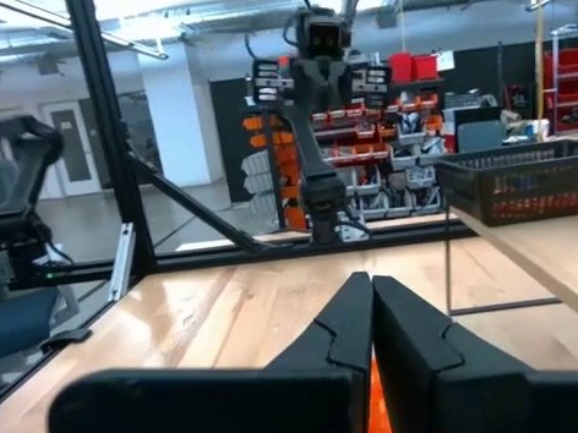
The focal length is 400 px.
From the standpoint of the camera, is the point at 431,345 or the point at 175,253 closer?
the point at 431,345

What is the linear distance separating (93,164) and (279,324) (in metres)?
3.940

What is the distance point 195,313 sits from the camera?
622 millimetres

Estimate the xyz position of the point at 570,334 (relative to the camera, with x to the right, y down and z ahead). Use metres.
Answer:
(0.308, 0.130, 0.402)

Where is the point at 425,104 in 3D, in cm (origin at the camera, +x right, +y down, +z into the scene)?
(75.1, -61.5, 211.9)

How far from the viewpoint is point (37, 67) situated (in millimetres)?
3886

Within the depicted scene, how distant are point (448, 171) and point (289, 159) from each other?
237.1 cm

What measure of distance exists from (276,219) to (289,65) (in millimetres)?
2445

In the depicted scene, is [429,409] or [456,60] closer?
[429,409]

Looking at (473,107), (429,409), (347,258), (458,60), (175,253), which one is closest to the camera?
(429,409)

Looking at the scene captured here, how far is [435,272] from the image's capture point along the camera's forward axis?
0.608 metres

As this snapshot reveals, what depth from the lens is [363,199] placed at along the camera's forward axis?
2339mm

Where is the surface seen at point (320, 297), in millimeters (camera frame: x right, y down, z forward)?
(48, 123, 597)

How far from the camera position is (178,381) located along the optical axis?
36 millimetres

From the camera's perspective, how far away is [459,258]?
643 millimetres

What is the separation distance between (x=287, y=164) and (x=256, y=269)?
205.6 cm

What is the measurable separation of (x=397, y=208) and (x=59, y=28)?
349.8cm

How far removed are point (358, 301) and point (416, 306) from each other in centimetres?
1.2

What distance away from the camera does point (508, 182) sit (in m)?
0.332

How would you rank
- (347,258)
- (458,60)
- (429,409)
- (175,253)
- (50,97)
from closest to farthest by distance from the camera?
(429,409) → (347,258) → (175,253) → (458,60) → (50,97)

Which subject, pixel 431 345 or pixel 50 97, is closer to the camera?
pixel 431 345

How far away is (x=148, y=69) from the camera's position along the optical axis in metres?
4.240

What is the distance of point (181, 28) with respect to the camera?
406.8 centimetres
